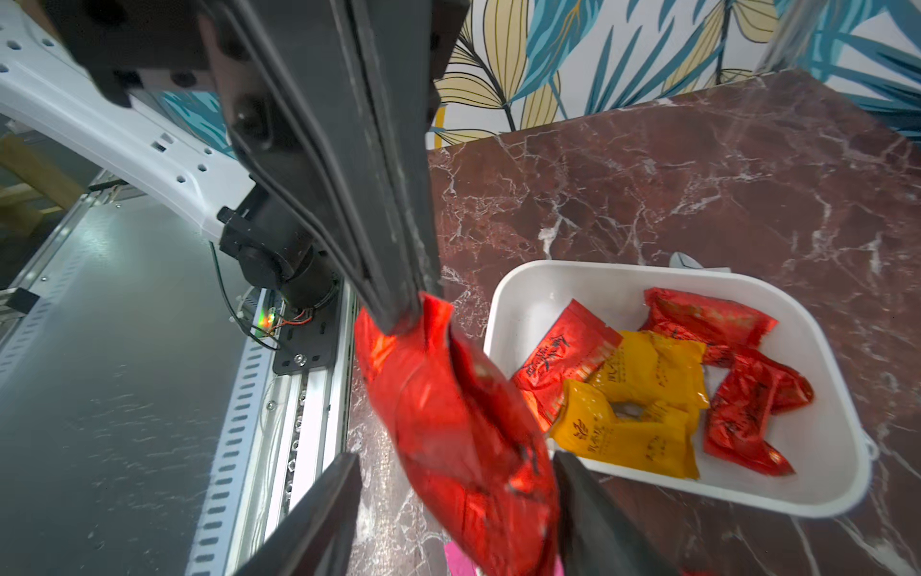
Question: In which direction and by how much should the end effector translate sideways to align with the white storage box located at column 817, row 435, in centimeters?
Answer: right by 25.1 cm

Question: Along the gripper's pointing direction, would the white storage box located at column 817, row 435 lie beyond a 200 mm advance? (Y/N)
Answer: N

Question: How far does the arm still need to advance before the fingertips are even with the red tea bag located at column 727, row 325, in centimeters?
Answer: 16.5 cm

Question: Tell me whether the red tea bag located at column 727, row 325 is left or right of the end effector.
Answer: right

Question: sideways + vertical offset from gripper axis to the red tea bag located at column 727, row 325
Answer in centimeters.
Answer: right by 22.7 cm, down by 6.1 cm

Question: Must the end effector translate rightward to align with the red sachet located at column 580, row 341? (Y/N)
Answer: Y

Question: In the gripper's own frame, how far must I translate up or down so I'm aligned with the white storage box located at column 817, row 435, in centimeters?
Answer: down by 9.9 cm

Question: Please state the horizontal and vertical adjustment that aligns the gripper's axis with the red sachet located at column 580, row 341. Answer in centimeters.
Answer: right by 11.2 cm, down by 8.3 cm

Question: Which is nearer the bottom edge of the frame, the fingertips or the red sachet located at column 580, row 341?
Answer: the fingertips

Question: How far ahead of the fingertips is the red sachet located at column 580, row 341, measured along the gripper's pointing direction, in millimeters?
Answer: 174 mm

